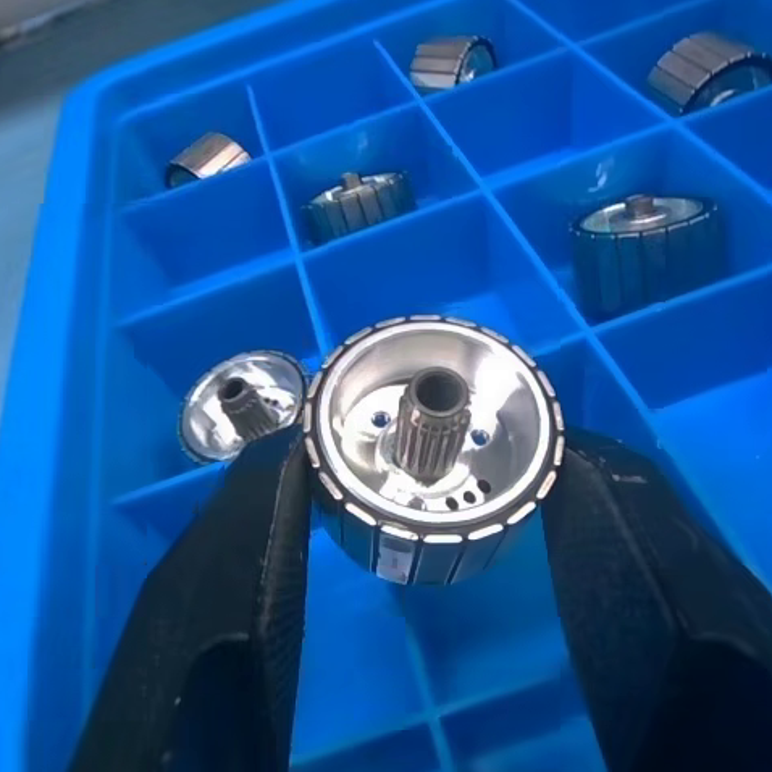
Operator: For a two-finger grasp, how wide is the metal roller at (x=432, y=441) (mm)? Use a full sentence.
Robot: To fit around the metal roller at (x=432, y=441), the fingers should spread 39 mm.
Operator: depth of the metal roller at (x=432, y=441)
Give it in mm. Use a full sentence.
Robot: The depth at the metal roller at (x=432, y=441) is 93 mm.
